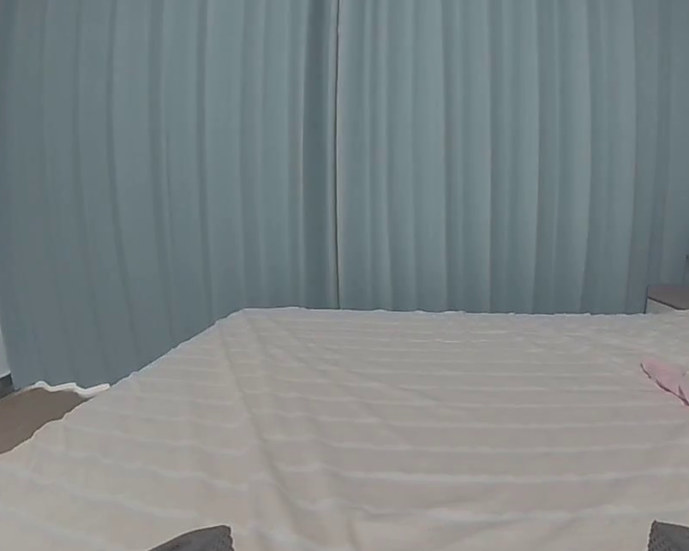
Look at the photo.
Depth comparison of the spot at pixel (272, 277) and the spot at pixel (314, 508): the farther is the spot at pixel (272, 277).
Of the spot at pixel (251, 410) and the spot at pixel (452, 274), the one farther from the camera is the spot at pixel (452, 274).
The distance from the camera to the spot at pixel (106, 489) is 21.2 inches.
